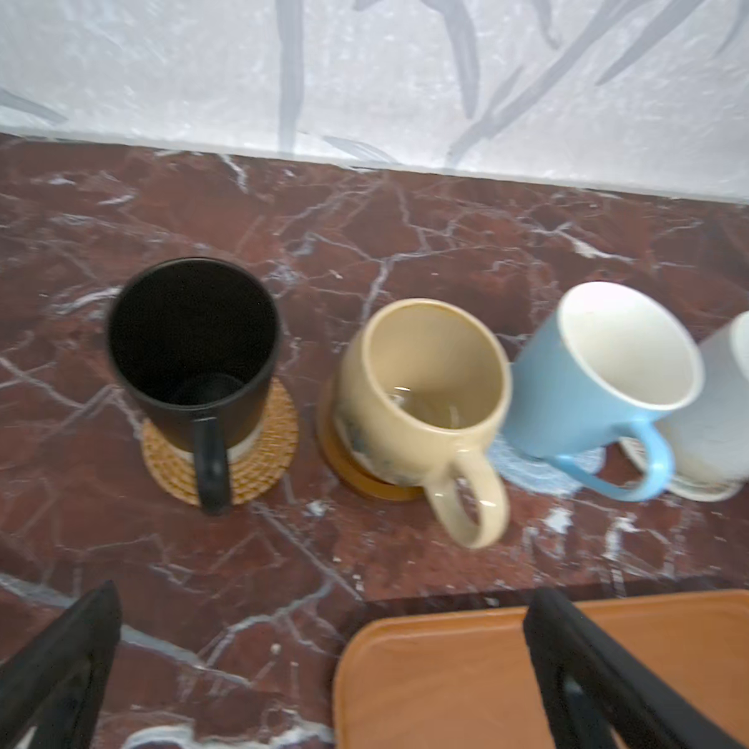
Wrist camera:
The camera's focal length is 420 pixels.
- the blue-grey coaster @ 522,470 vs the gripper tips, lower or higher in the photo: higher
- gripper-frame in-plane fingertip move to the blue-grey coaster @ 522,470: right 15.1 cm; down 11.2 cm
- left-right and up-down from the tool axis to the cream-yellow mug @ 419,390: right 7.5 cm; down 6.2 cm
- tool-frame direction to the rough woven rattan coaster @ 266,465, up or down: down
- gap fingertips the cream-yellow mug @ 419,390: 23.2 cm
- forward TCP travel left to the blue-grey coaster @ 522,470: 18.5 cm
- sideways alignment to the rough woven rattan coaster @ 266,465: left 3.5 cm
